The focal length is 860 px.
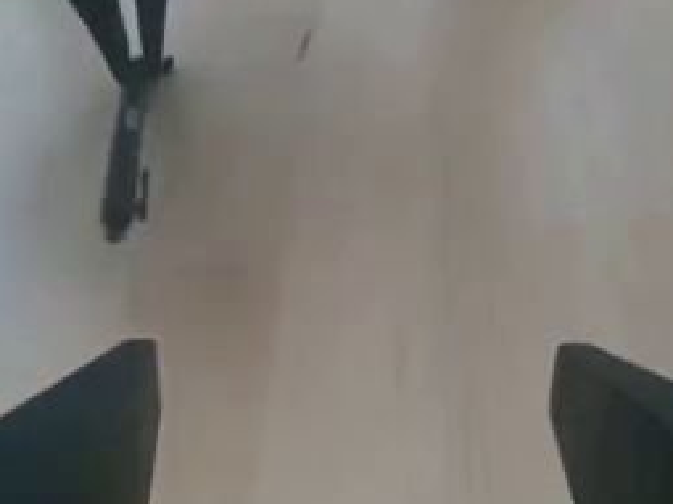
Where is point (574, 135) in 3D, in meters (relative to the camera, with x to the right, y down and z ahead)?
(0.077, -0.038, 0.284)

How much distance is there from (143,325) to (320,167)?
3.27 inches

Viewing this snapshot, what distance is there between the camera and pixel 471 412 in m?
0.21

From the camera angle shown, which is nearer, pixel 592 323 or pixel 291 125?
pixel 592 323

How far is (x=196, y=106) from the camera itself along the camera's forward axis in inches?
13.08

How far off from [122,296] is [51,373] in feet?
0.11

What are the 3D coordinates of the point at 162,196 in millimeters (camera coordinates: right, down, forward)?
(-61, -19, 296)

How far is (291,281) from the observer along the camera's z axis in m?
0.26

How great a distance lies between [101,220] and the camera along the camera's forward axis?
0.29 m

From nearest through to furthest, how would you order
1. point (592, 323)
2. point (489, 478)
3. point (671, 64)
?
point (489, 478), point (592, 323), point (671, 64)

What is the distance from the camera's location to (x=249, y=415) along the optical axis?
0.22 metres

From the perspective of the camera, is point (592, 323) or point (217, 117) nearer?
point (592, 323)

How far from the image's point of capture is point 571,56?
31.5 centimetres

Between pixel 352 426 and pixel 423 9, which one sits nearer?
pixel 352 426

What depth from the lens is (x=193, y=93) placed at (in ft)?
1.11

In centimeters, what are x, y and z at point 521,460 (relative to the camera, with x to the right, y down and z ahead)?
(4.3, 4.9, 20.3)

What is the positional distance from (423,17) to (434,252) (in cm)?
13.6

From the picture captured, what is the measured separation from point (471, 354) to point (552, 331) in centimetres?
2.2

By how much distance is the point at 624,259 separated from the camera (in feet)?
0.80

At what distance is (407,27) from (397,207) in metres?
0.11

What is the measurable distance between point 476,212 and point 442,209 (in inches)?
0.42

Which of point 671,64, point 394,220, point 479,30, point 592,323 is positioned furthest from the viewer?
point 479,30

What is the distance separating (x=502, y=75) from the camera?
31.4 cm
